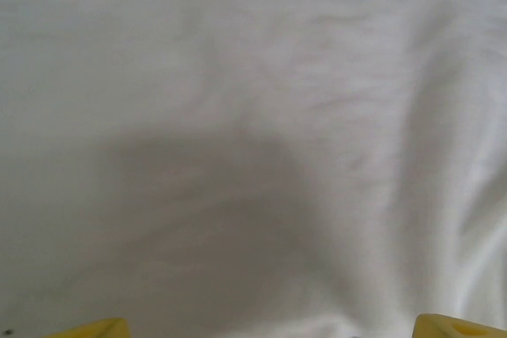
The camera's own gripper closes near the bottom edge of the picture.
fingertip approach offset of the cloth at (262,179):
67 mm
